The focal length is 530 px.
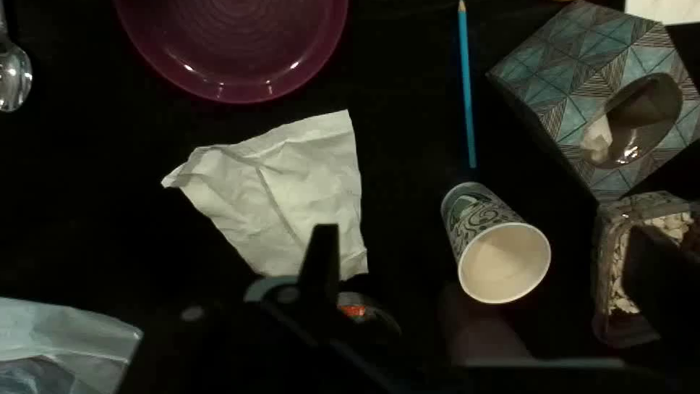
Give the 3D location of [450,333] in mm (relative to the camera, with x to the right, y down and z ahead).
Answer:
(109, 149, 576)

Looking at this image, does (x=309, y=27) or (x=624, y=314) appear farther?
(x=624, y=314)

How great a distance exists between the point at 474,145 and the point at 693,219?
27.0cm

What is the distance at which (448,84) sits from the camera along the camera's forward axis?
51.2cm

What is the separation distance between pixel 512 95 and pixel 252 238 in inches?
11.67

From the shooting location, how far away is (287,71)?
1.593ft

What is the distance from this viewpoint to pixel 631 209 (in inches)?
22.80

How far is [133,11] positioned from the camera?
0.443 meters

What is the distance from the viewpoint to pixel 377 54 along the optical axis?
19.36 inches

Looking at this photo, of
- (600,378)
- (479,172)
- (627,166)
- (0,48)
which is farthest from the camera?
(479,172)

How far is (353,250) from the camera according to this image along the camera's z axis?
567 mm

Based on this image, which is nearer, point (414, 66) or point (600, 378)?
point (600, 378)

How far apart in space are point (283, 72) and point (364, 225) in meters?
0.185

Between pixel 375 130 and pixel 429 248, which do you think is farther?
pixel 429 248

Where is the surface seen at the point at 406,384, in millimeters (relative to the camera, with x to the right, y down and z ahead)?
(9, 29, 83)

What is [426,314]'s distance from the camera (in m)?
0.643

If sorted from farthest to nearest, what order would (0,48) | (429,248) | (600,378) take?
(429,248), (0,48), (600,378)

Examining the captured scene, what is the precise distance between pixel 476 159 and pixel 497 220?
0.108 meters

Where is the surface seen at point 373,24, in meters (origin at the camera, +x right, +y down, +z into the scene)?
(0.022, -0.157, 0.479)

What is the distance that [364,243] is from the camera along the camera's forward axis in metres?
0.584

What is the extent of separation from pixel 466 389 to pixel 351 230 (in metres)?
0.480

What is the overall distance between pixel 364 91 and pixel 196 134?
16.4 cm

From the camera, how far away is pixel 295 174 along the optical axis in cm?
53.1
